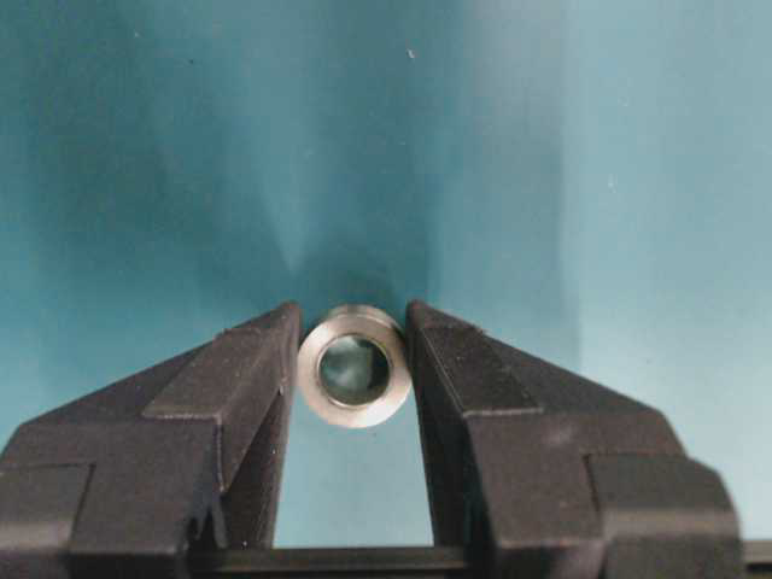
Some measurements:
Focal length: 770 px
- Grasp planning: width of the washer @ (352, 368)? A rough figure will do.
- Somewhere near 22 mm.
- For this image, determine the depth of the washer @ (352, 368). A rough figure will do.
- Close to 158 mm.
